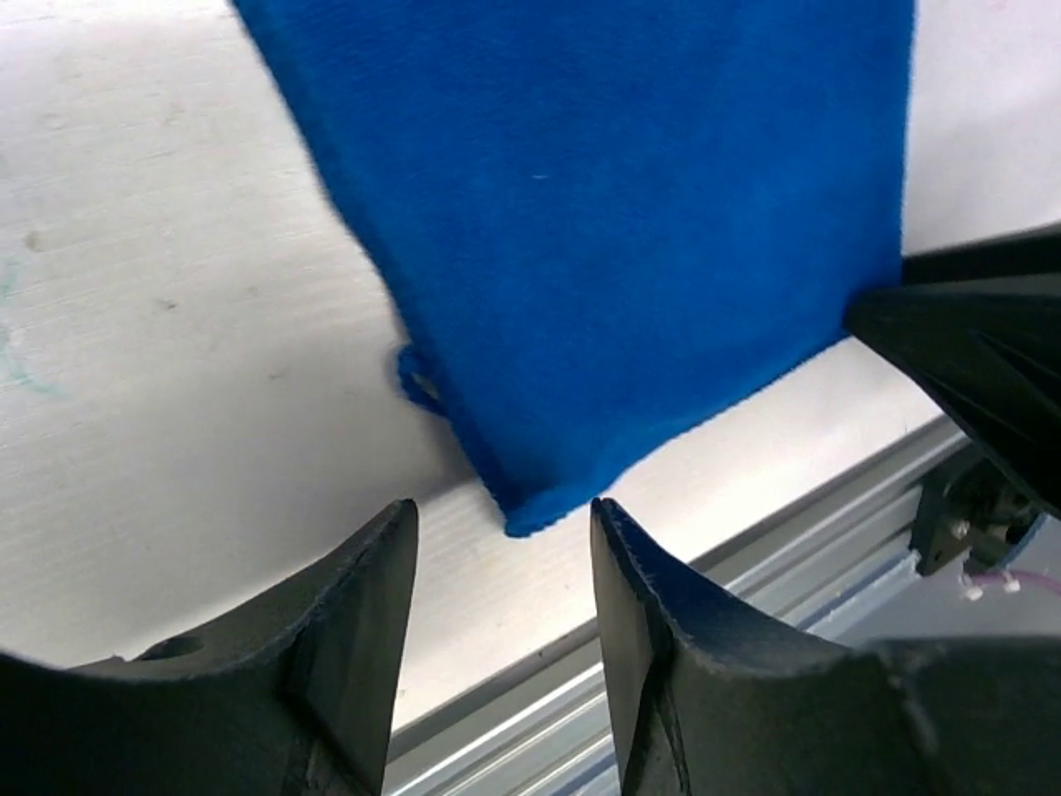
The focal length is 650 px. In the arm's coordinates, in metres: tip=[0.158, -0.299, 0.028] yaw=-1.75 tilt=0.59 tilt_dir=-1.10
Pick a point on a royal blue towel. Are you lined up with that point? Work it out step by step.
Royal blue towel: at (620, 208)
Spot straight below the gripper: (473, 470)
Gap right in the picture ~ 0.040 m
Gap up in the picture ~ 0.061 m
Picture right, in the arm's axes = (cos(yaw), sin(yaw)) = (cos(-1.75), sin(-1.75)) = (-0.178, -0.984)
Picture up, in the arm's axes = (-sin(yaw), cos(yaw)) = (0.984, -0.178)
Move = gap right * picture right + gap up * picture up = 0.040 * (-0.178, -0.984) + 0.061 * (0.984, -0.178) = (0.053, -0.050) m
New position = tip + move = (0.158, -0.299) + (0.053, -0.050) = (0.211, -0.349) m
Distance to move = sqrt(0.053**2 + (-0.050)**2) = 0.073 m
Lined up (within 0.02 m)? 0.073 >= 0.02, so no
